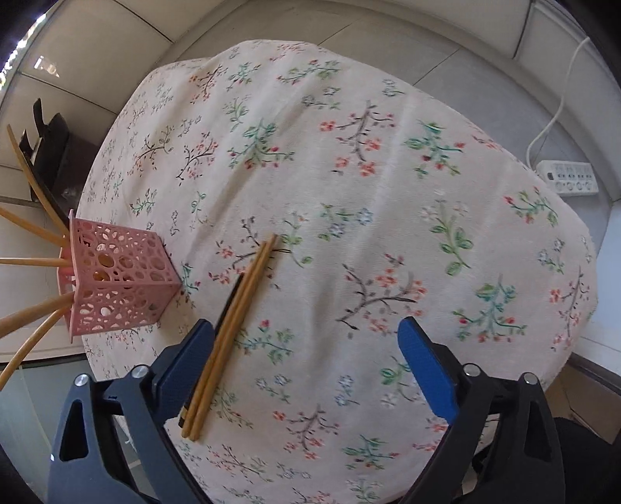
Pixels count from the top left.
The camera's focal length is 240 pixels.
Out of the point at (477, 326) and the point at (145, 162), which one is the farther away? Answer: point at (145, 162)
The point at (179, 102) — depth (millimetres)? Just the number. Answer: 204
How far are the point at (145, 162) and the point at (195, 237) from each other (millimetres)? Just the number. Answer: 137
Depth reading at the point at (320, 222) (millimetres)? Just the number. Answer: 149
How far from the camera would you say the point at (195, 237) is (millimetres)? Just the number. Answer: 184
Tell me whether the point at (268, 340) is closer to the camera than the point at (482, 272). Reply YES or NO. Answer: NO
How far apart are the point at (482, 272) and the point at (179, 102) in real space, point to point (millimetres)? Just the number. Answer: 327
